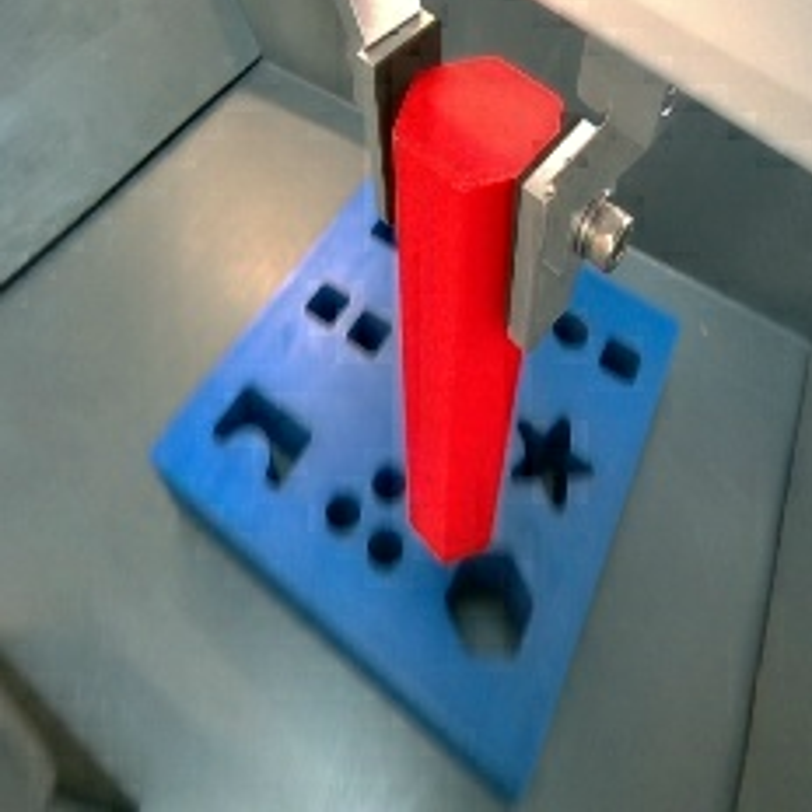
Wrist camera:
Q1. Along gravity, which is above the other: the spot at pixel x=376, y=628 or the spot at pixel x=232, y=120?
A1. spot at pixel x=376, y=628

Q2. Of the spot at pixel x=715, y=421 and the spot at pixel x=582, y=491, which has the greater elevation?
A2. spot at pixel x=582, y=491

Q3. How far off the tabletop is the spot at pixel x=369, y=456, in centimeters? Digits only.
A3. 5

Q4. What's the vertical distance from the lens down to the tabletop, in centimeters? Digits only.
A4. 31

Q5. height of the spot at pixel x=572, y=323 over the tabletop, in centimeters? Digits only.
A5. 4

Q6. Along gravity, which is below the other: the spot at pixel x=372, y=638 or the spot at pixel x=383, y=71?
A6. spot at pixel x=372, y=638

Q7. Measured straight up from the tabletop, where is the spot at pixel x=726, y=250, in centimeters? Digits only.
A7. 3

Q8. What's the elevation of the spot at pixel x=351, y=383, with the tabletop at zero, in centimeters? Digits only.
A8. 5

